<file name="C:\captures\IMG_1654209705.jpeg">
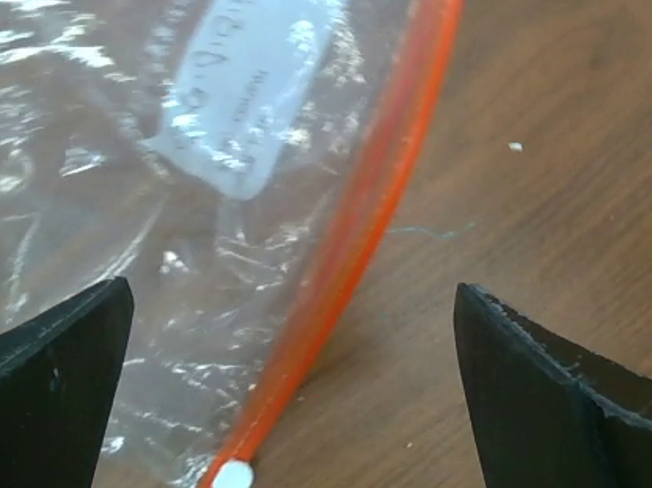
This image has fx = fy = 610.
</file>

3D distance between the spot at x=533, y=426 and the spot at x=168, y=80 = 203 millimetres
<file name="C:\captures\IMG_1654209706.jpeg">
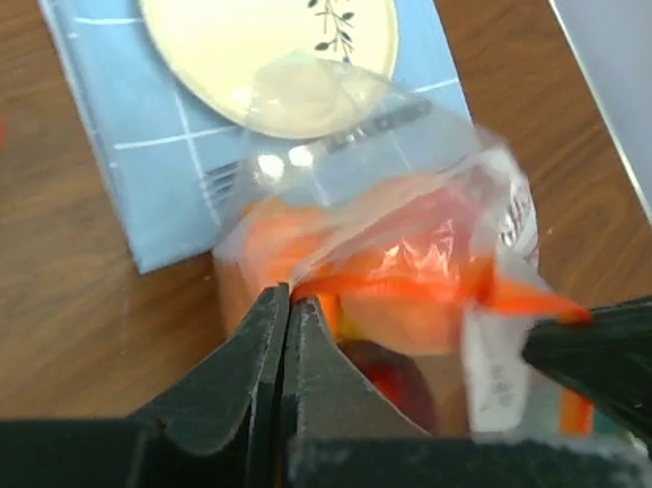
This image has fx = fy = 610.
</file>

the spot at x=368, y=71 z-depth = 471 millimetres
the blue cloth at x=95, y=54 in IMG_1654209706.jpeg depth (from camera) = 371 millimetres
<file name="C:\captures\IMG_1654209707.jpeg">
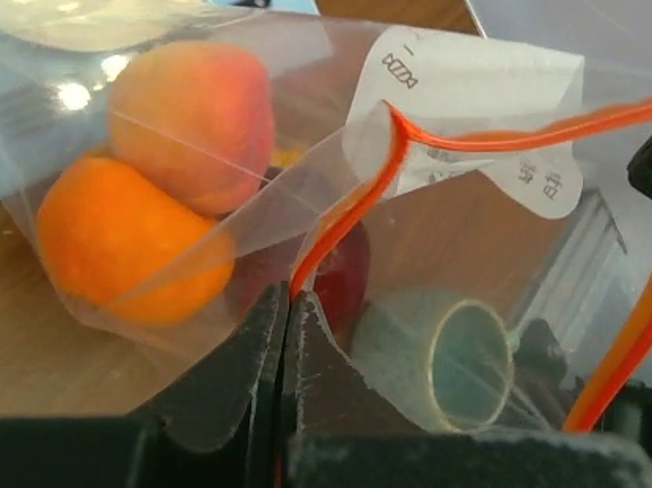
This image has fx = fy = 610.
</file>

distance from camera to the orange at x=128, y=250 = 244 millimetres
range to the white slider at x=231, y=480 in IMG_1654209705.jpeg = 242 millimetres
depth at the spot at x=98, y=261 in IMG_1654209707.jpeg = 245 millimetres
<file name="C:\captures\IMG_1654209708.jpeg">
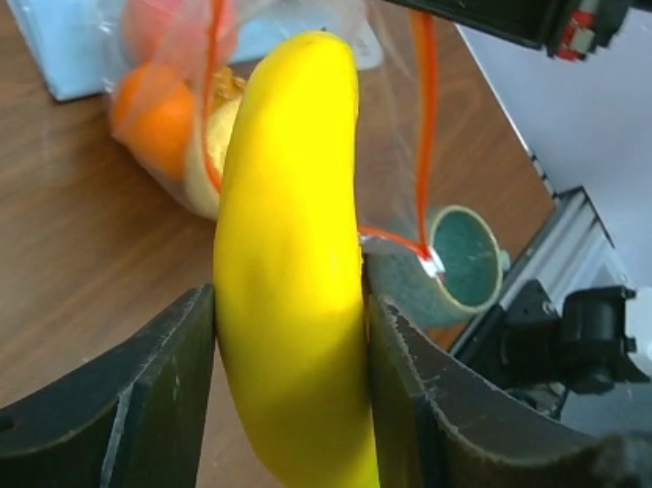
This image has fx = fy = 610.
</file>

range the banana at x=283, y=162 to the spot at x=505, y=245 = 610 millimetres
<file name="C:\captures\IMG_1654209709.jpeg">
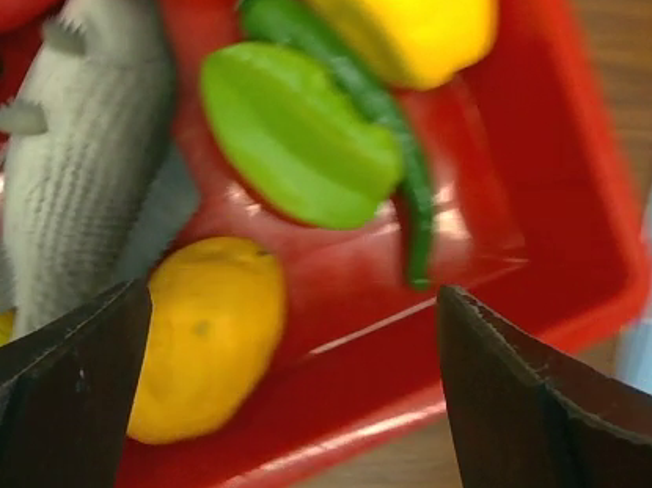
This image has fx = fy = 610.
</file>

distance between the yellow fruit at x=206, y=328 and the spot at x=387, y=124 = 117 millimetres
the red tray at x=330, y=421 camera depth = 238 millimetres
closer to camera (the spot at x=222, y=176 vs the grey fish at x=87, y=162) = the grey fish at x=87, y=162
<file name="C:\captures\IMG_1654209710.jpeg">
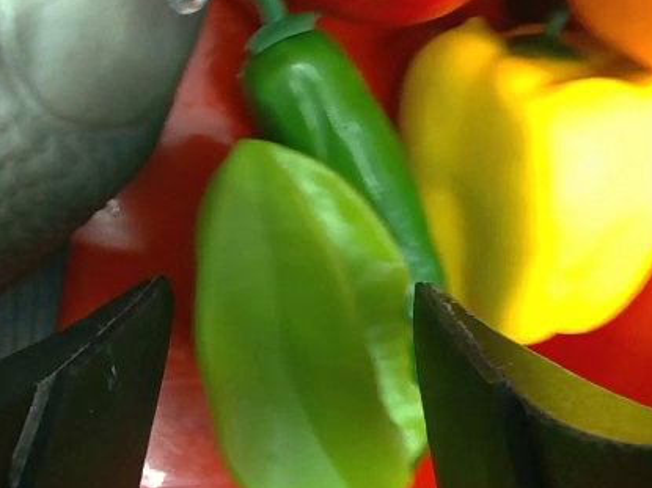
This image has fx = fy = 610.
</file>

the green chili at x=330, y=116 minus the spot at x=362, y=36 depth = -34 millimetres
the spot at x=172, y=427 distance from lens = 175 millimetres
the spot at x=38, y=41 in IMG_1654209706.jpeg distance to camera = 358 millimetres
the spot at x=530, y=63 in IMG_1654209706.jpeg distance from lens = 589 millimetres
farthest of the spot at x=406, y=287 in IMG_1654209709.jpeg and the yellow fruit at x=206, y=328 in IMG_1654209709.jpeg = the spot at x=406, y=287 in IMG_1654209709.jpeg
